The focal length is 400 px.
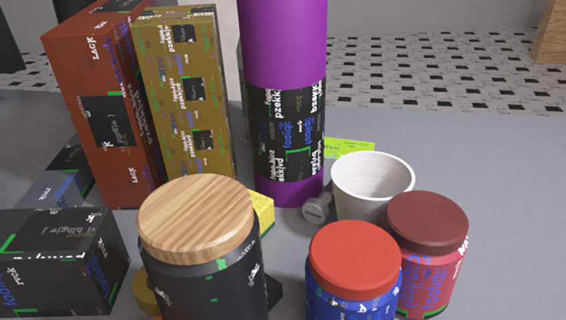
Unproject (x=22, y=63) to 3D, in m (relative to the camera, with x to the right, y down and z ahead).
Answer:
(-0.418, -0.156, 0.637)

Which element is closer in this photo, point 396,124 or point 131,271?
point 131,271

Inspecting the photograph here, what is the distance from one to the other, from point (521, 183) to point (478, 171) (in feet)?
0.166

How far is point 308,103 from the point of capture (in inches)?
15.93

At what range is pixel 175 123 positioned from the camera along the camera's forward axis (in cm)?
41.9

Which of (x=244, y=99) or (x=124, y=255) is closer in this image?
(x=124, y=255)

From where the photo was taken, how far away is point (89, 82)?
0.390m

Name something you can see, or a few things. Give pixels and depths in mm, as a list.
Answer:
- box (109, 99): 401 mm
- bolt (318, 205): 436 mm
- jar (426, 249): 300 mm

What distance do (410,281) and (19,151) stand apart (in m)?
0.593

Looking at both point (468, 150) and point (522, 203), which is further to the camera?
point (468, 150)

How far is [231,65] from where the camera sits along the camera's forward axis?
6.177 ft

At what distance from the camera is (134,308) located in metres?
0.372

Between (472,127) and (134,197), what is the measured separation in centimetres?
50.2

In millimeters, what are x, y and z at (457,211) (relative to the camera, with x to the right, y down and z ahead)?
(142, 42, 323)

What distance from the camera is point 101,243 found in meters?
0.355

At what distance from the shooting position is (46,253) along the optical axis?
32.6 centimetres

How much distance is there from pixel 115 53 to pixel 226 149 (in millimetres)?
148

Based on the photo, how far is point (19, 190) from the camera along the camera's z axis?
52.8cm
